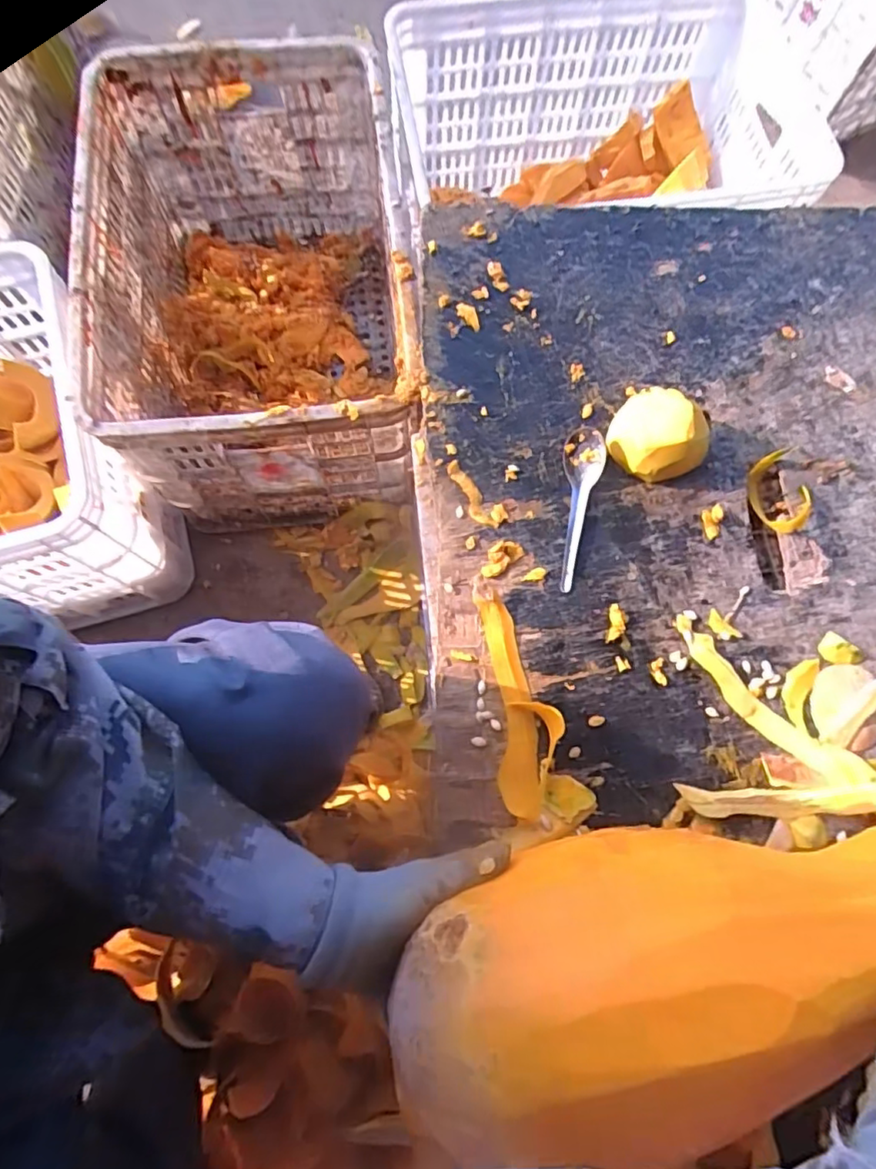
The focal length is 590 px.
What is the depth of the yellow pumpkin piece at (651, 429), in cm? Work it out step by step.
Edge pixels: (605, 436), (710, 436)
Physical size: about 10.1 cm
Apparent size = 710 - 605 = 105 px
Depth = focal length * physical size / apparent size = 590 * 10.1 / 105 = 56.8 cm
